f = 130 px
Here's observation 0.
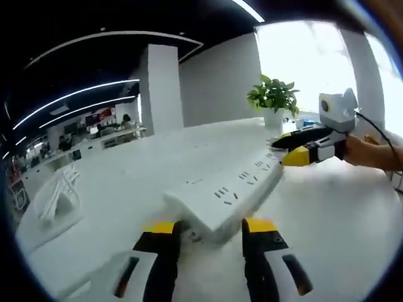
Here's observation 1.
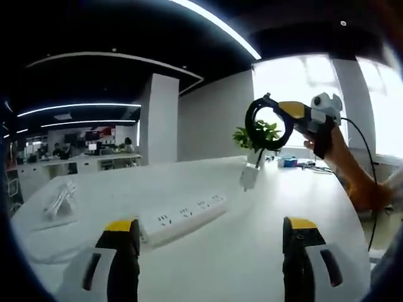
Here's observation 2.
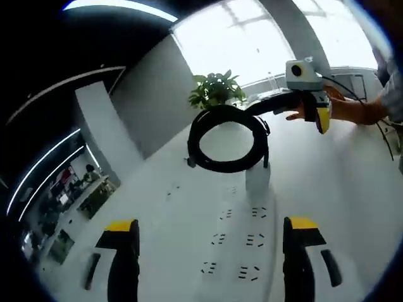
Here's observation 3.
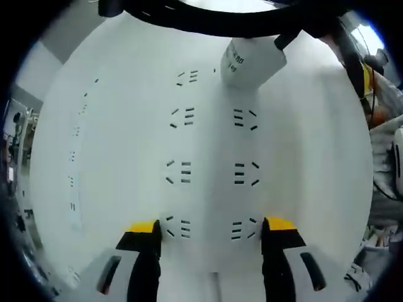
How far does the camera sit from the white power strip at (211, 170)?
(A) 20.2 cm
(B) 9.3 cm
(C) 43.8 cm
B
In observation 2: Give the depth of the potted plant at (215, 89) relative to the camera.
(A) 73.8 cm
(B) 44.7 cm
A
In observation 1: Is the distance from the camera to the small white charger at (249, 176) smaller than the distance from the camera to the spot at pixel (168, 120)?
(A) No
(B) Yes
B
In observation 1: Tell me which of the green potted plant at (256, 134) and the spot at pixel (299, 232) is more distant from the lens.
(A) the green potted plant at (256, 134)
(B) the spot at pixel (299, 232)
A
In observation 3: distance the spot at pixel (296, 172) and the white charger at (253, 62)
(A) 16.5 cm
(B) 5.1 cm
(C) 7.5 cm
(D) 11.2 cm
D
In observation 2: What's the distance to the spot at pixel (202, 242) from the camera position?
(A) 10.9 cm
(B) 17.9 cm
B
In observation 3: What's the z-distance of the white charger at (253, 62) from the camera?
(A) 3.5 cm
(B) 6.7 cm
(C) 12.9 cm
B
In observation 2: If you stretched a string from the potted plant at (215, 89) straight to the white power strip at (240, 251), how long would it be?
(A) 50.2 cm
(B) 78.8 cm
B
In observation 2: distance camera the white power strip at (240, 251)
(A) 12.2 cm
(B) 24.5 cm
A
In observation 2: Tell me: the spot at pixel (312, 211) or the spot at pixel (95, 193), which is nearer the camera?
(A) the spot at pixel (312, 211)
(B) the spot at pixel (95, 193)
A
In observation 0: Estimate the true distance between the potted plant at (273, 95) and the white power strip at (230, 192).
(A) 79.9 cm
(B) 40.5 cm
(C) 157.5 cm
A
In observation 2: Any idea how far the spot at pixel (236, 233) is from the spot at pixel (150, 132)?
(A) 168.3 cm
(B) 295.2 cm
B
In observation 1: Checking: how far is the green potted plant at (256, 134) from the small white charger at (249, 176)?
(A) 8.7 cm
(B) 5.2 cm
A
